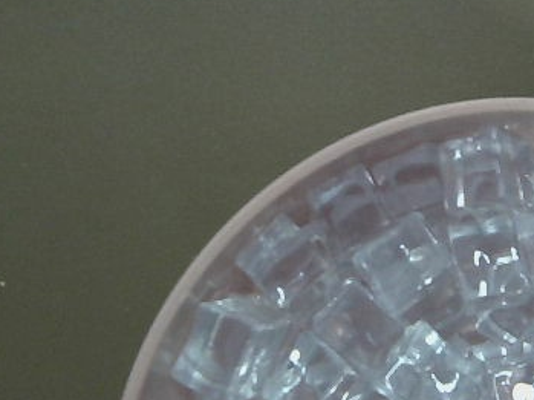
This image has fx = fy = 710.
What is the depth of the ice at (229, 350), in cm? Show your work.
Physical size ~ 2.9 cm
Endpoints: (210, 396), (252, 298)
Apparent size = sqrt((252 - 210)**2 + (396 - 298)**2) = 107 px
Distance = focal length * physical size / apparent size = 710 * 2.9 / 107 = 19.2 cm
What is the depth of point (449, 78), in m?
0.273
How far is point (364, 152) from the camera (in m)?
0.184
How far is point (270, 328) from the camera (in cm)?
20.4
